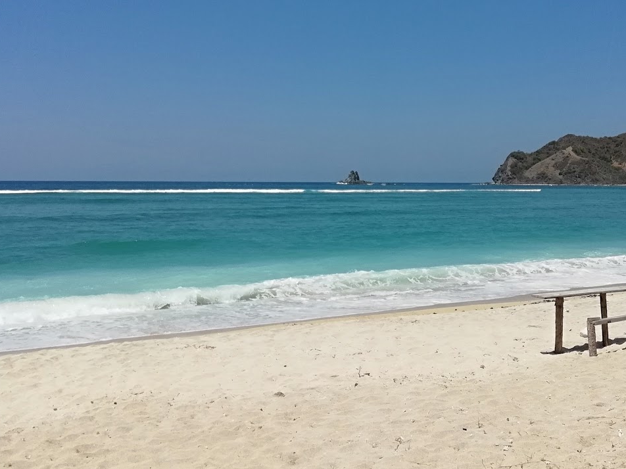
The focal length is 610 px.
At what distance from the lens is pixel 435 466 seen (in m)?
5.36

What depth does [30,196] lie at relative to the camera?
261 ft

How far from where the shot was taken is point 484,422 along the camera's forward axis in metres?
6.28

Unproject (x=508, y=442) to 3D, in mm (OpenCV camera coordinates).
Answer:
(1875, 1993, 5670)

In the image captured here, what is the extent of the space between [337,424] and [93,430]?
8.66 feet

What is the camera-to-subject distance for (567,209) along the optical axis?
55.3m

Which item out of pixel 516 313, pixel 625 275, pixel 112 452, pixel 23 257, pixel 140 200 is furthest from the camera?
pixel 140 200

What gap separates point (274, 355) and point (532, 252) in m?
16.6

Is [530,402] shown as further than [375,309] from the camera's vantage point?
No

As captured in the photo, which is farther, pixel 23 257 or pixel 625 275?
pixel 23 257

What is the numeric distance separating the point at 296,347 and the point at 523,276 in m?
10.7

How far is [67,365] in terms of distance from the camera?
31.7ft

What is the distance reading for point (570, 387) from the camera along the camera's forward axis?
284 inches

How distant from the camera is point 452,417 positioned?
21.4 feet

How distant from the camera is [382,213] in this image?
47.9m

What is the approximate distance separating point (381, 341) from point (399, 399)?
310cm

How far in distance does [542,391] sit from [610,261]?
1560cm

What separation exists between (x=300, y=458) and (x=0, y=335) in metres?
9.25

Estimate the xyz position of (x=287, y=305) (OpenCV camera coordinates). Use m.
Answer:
(-0.58, 1.75, 15.12)

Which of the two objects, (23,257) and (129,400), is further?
(23,257)

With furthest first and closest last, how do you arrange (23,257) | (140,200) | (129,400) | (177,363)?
(140,200)
(23,257)
(177,363)
(129,400)

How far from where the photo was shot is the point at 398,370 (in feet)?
28.2

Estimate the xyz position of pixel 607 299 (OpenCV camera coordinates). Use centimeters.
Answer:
(712, 160, 1397)
